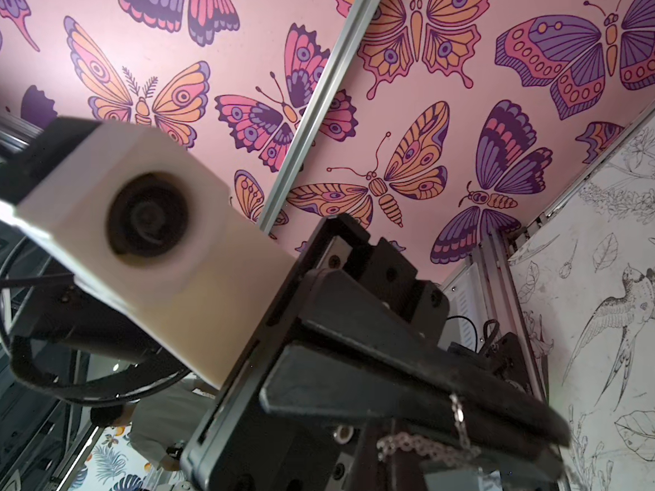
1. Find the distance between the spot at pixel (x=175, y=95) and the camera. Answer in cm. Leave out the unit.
65.0
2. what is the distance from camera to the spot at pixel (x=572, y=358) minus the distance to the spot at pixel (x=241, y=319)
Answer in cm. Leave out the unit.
28.4
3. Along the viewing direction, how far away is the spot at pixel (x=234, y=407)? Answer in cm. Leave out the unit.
11.5
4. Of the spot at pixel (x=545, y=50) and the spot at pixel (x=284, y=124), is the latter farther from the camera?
yes
